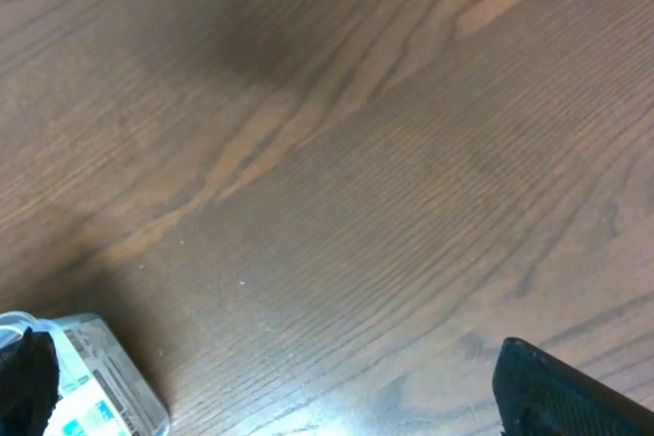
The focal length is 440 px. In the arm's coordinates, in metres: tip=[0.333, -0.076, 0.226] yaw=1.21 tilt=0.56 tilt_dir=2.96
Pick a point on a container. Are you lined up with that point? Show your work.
Container: pixel (108, 421)
Where the gripper would land: (312, 294)
Gap right in the image: about -0.126 m
Gap up in the image: about -0.076 m
Image right, in the arm's axes = (cos(yaw), sin(yaw)) = (cos(1.21), sin(1.21)) = (0.353, 0.936)
Image up, in the arm's axes = (-sin(yaw), cos(yaw)) = (-0.936, 0.353)
Move = gap right * image right + gap up * image up = -0.126 * (0.353, 0.936) + (-0.076) * (-0.936, 0.353) = (0.027, -0.145) m
Target = tip + move = (0.333, -0.076) + (0.027, -0.145) = (0.360, -0.221) m
Length of the move = sqrt(0.027^2 + (-0.145)^2) = 0.147 m
Lined up (within 0.02 m)? 0.147 >= 0.02, so no
